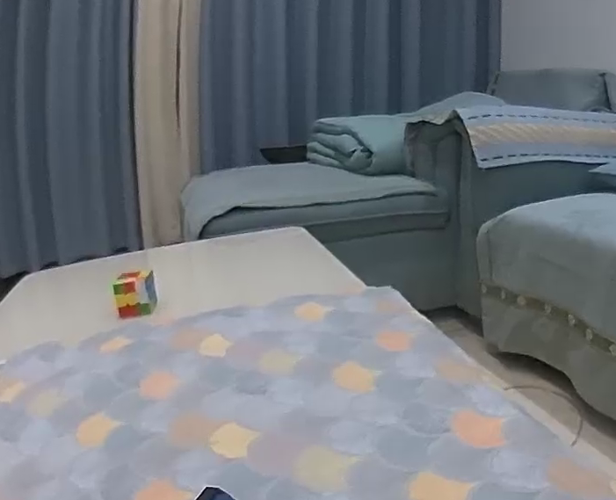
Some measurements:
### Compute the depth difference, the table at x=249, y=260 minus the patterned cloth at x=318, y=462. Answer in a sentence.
The range offset of the table at x=249, y=260 beyond the patterned cloth at x=318, y=462 is 0.641 m.

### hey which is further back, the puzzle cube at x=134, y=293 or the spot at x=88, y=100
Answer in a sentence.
Of the puzzle cube at x=134, y=293 and the spot at x=88, y=100, the one farther from the camera is the spot at x=88, y=100.

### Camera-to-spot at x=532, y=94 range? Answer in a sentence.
The z-distance from the camera to the spot at x=532, y=94 is 2.157 m.

